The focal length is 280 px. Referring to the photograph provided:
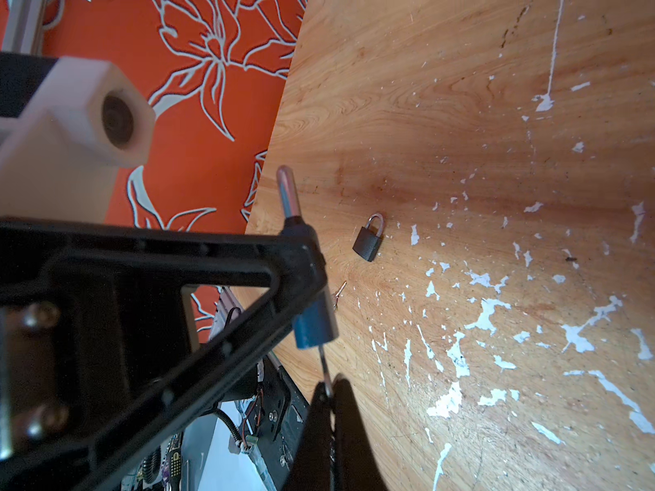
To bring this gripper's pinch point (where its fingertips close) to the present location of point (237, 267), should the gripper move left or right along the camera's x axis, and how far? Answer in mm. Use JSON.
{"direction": "left", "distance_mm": 27}

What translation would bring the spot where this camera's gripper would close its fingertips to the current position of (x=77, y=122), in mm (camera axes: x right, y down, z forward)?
(-92, -90, 5)

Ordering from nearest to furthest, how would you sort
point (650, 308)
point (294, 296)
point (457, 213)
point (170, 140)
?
point (294, 296) → point (650, 308) → point (457, 213) → point (170, 140)

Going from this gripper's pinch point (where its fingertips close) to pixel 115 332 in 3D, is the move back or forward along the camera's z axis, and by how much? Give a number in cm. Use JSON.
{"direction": "back", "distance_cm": 1.8}

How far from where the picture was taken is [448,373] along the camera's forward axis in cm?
22.5

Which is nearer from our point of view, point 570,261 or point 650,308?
point 650,308

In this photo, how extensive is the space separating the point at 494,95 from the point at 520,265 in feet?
0.466

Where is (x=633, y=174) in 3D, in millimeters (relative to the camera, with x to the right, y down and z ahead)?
(183, -40, 159)

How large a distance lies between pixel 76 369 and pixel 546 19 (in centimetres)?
34.1

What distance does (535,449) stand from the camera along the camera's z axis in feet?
0.571

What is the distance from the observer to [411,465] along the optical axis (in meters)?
0.237

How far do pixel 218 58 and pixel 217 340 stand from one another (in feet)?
2.350

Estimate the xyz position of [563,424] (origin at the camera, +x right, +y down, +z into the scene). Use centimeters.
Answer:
(14.3, 10.1, 16.6)

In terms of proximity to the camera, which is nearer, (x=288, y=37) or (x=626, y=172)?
(x=626, y=172)

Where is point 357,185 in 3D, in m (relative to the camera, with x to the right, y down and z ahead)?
(0.040, -0.075, 0.364)

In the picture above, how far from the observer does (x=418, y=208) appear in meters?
0.279

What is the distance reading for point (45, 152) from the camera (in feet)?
0.321

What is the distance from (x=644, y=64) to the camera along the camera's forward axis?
163 mm

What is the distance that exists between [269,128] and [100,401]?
72.1 centimetres

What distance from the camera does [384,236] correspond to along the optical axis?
30.9 centimetres

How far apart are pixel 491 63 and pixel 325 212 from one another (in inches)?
9.99

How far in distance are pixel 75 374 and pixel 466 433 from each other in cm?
23.8

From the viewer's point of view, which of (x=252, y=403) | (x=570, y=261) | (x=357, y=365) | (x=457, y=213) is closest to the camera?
(x=570, y=261)

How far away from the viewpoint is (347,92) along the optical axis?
1.399ft

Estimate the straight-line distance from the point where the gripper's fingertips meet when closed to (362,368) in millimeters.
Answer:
221

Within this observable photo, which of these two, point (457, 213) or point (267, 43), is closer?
point (457, 213)

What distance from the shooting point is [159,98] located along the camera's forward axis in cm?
57.4
